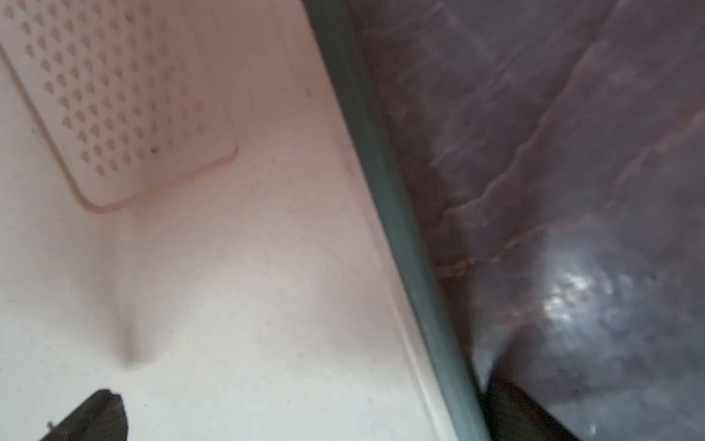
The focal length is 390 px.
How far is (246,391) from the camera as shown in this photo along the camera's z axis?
4.30 inches

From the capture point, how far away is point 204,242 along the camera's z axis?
3.70 inches

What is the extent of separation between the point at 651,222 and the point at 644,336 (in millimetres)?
25

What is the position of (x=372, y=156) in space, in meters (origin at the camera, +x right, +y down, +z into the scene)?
(0.004, -0.013, 0.084)

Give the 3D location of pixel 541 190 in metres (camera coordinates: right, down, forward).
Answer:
(0.037, -0.006, 0.084)

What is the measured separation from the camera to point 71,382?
0.355ft

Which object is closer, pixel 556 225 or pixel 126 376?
pixel 556 225

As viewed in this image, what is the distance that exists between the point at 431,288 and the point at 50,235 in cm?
9.5

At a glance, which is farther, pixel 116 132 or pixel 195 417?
pixel 195 417

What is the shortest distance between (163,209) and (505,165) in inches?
3.04

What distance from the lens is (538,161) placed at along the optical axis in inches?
3.22

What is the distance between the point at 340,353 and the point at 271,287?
24 mm

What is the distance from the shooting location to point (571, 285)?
0.09 meters

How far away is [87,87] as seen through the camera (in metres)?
0.08

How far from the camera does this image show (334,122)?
8.2cm

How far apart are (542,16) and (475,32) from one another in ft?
0.04

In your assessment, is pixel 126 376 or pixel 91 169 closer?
pixel 91 169

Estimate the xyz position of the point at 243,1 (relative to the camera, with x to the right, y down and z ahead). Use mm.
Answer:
(-22, -41, 74)

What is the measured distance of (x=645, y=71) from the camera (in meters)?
0.07

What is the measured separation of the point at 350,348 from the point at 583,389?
54 millimetres

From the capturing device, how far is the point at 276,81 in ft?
0.26
